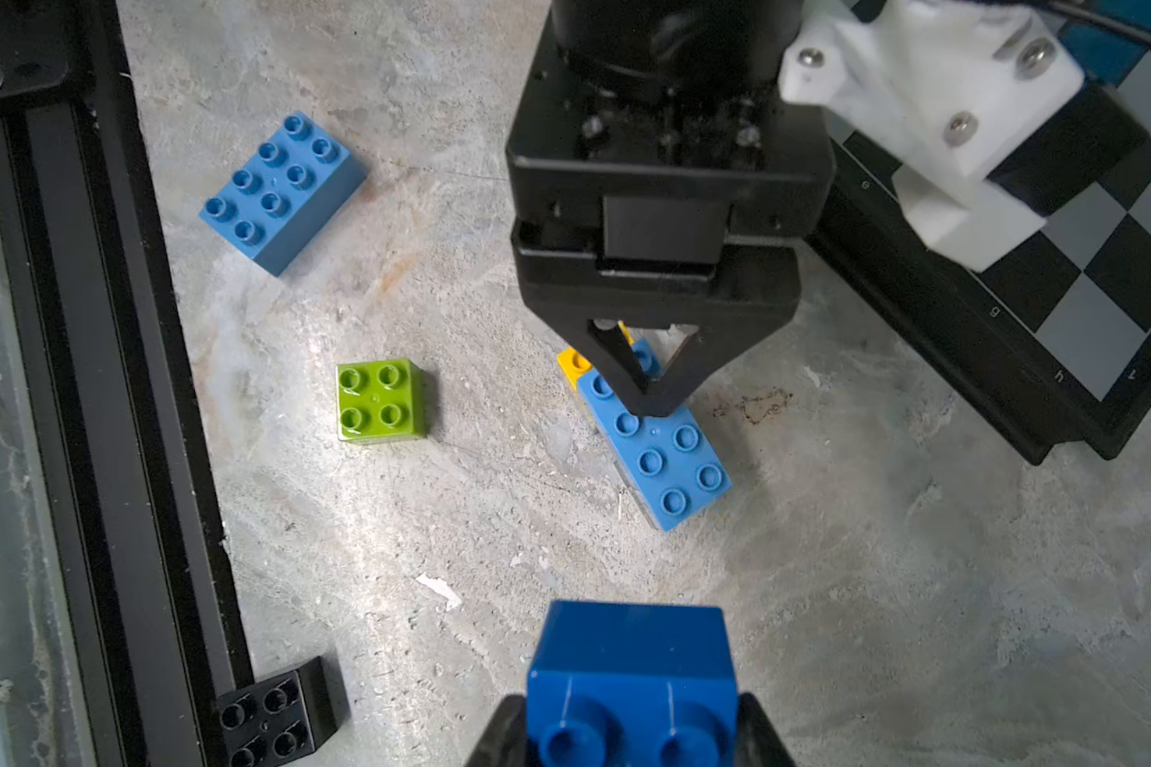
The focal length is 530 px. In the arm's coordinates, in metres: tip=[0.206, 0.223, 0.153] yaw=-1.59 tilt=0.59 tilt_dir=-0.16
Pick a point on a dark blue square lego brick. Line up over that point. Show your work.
Dark blue square lego brick: pixel (633, 690)
Where the gripper would land: (624, 721)
Gap right in the image ≈ 0.000 m
Gap up in the image ≈ 0.012 m
Image right, in the arm's axes = (cos(yaw), sin(yaw)) = (cos(-1.59), sin(-1.59)) = (-0.019, -1.000)
Image up, in the arm's axes = (-sin(yaw), cos(yaw)) = (1.000, -0.019)
Move = gap right · image right + gap up · image up = 0.000 · (-0.019, -1.000) + 0.012 · (1.000, -0.019) = (0.012, 0.000) m
New position = tip + move = (0.206, 0.223) + (0.012, 0.000) = (0.218, 0.223) m
Length of the move = √(0.012² + 0.000²) = 0.012 m
Lined up already (within 0.02 m)? 0.012 < 0.02, so yes
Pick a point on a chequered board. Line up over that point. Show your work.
Chequered board: pixel (1121, 283)
Where the gripper would land: (624, 721)
Gap right in the image ≈ 0.244 m
Gap up in the image ≈ 0.131 m
Image right, in the arm's axes = (cos(yaw), sin(yaw)) = (cos(-1.59), sin(-1.59)) = (-0.019, -1.000)
Image up, in the arm's axes = (-sin(yaw), cos(yaw)) = (1.000, -0.019)
Move = gap right · image right + gap up · image up = 0.244 · (-0.019, -1.000) + 0.131 · (1.000, -0.019) = (0.126, -0.246) m
New position = tip + move = (0.206, 0.223) + (0.126, -0.246) = (0.332, -0.023) m
Length of the move = √(0.126² + (-0.246)²) = 0.276 m
Lined up already (within 0.02 m)? 0.276 ≥ 0.02, so no
